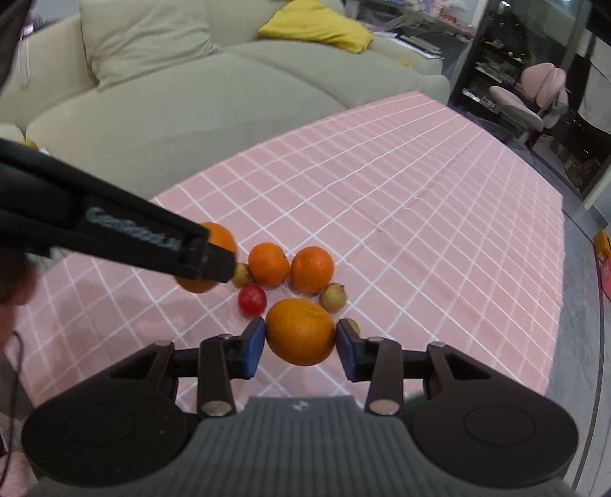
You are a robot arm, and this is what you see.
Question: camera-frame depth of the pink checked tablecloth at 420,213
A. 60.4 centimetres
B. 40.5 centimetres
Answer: B.

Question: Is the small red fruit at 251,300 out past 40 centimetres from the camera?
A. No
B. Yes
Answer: A.

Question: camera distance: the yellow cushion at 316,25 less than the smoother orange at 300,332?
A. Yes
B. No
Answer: B.

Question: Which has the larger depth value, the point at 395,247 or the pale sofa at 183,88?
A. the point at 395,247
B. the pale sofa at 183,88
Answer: B.

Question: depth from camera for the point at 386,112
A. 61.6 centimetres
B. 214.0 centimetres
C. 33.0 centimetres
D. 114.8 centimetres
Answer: A.

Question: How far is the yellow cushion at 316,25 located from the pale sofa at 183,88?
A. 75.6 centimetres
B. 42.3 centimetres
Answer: A.

